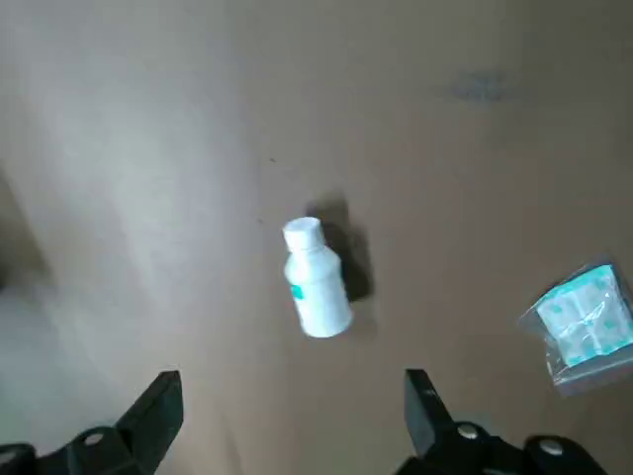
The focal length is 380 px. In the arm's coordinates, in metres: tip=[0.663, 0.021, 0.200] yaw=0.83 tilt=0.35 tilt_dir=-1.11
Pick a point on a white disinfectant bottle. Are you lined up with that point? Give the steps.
White disinfectant bottle: at (313, 266)
Going straight down, the gripper lands at: (336, 206)
Gap right in the picture ≈ -0.017 m
Gap up in the picture ≈ -0.040 m
Picture right, in the arm's axes = (cos(yaw), sin(yaw)) = (cos(0.83), sin(0.83)) = (0.675, 0.738)
Picture up, in the arm's axes = (-sin(yaw), cos(yaw)) = (-0.738, 0.675)
Move = gap right × picture right + gap up × picture up = -0.017 × (0.675, 0.738) + (-0.040) × (-0.738, 0.675) = (0.018, -0.040) m
Target = tip + move = (0.663, 0.021) + (0.018, -0.040) = (0.681, -0.019) m
Length of the move = √(0.018² + (-0.040)²) = 0.044 m
Lined up (within 0.02 m)? 0.044 ≥ 0.02, so no
